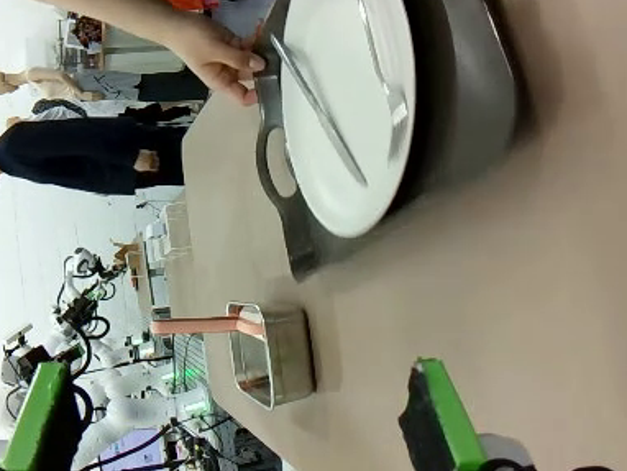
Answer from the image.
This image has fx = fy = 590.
Estimate the distance from the camera to point <27, 253>.
Answer: 415.8 centimeters.
i need the depth for point <499, 301>
Answer: 37.3 centimeters.
Tell me the distance from the viewpoint to point <557, 243>.
Answer: 32.1 centimeters.
Estimate depth: point <553, 127>.
Answer: 31.3 centimeters.
Measure point <553, 127> to point <27, 253>, straight line.
Answer: 448.9 centimeters.
What's the depth of point <191, 384> in this frame?
Answer: 264.3 centimeters.
Next, the distance between point <219, 299> and point <499, 301>.
Answer: 80.2 centimeters.
In the actual world, point <557, 243> is how far from point <304, 465>?
Answer: 54.4 centimeters.
